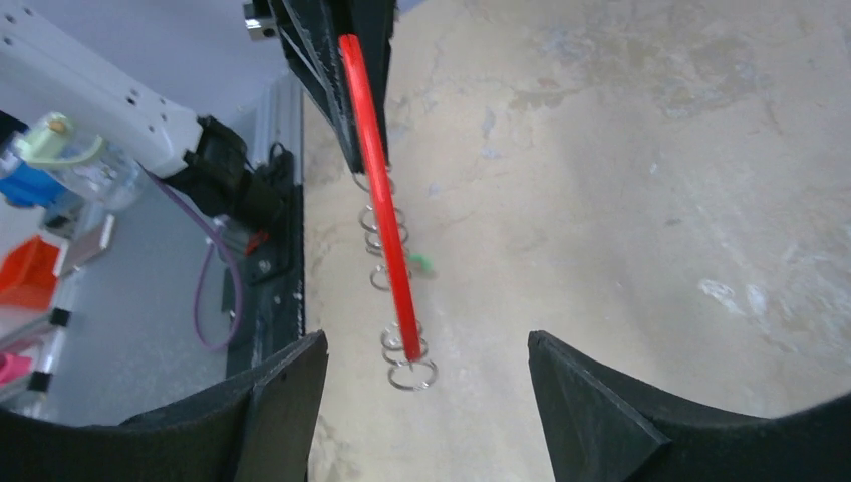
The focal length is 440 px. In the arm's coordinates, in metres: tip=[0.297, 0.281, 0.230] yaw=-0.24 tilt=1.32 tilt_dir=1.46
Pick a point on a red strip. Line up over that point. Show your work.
Red strip: pixel (349, 44)
Spot straight below the gripper: (567, 435)
Gap right in the image ≈ -0.003 m
Gap up in the image ≈ 0.102 m
Image right, in the arm's axes = (cos(yaw), sin(yaw)) = (cos(-0.24), sin(-0.24)) = (0.971, -0.238)
Image up, in the arm's axes = (-sin(yaw), cos(yaw)) = (0.238, 0.971)
Move = gap right * image right + gap up * image up = -0.003 * (0.971, -0.238) + 0.102 * (0.238, 0.971) = (0.021, 0.100) m
Goal = tip + move = (0.297, 0.281) + (0.021, 0.100) = (0.318, 0.381) m
Distance to move = sqrt(0.021^2 + 0.100^2) = 0.102 m
Already lined up (within 0.02 m)? 0.102 >= 0.02, so no
